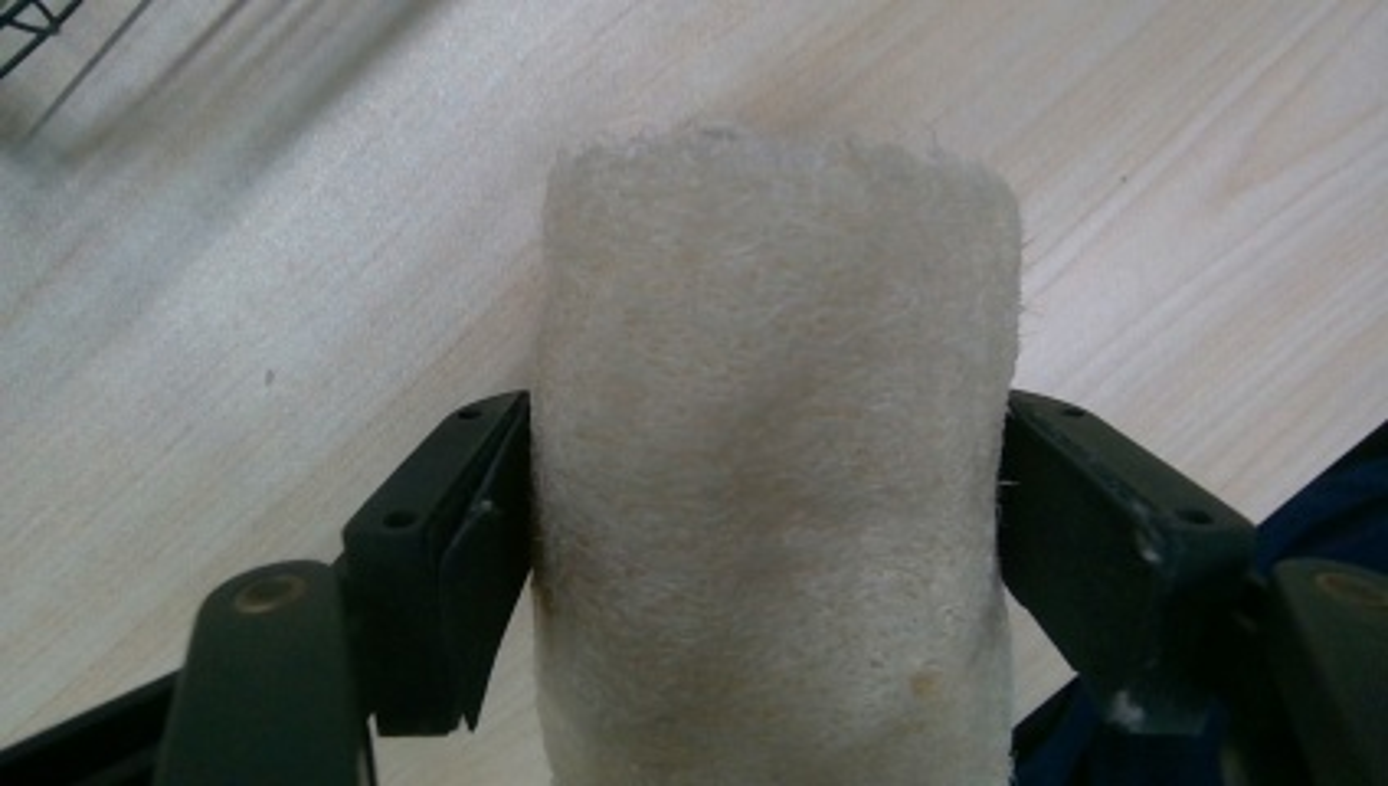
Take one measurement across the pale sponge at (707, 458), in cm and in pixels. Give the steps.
Real size: about 5.3 cm
Edges: (537, 456), (995, 464)
Size in the image = sqrt((995 - 537)^2 + (464 - 456)^2) = 458 px
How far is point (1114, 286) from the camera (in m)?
0.14
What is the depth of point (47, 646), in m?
0.12
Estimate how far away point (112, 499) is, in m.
0.11
